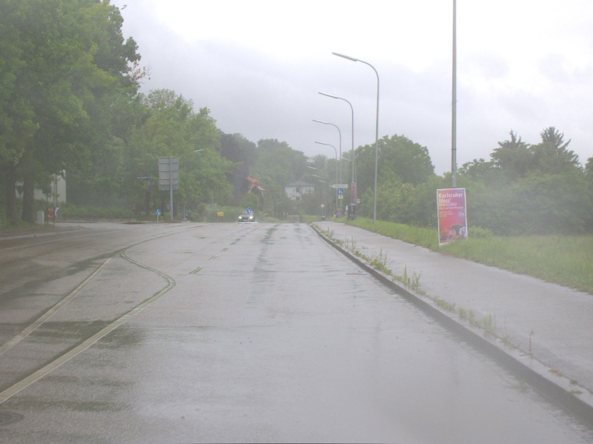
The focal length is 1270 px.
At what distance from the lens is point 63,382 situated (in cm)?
1049

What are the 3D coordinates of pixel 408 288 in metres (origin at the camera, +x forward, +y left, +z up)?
(21.30, -1.88, -1.11)

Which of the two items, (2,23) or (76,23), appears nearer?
(2,23)

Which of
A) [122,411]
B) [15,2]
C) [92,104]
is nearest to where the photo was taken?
[122,411]

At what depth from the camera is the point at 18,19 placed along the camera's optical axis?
45231mm

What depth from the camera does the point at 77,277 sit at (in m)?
24.0

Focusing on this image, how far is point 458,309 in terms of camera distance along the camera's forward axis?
53.8 feet

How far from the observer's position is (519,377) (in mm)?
11518

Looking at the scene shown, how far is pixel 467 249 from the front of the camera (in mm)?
31323

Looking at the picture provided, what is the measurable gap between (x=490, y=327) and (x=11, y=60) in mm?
34490

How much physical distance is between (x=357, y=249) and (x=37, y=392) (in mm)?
25955

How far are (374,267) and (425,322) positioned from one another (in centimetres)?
1267

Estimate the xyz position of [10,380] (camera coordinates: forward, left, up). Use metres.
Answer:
(10.47, 2.36, -1.31)

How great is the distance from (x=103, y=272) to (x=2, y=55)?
2232 centimetres

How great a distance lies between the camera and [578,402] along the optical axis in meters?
9.35

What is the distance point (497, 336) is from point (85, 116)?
39.3 m

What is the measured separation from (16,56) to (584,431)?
40.0 metres

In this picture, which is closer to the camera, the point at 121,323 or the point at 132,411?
the point at 132,411

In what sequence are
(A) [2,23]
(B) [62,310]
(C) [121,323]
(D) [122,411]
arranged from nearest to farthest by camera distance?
(D) [122,411] → (C) [121,323] → (B) [62,310] → (A) [2,23]

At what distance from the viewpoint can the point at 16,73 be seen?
151 feet

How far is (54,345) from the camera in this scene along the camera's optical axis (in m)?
13.1

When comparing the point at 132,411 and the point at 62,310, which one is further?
the point at 62,310

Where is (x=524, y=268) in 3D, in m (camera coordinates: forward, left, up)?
(23.62, -4.24, -0.86)
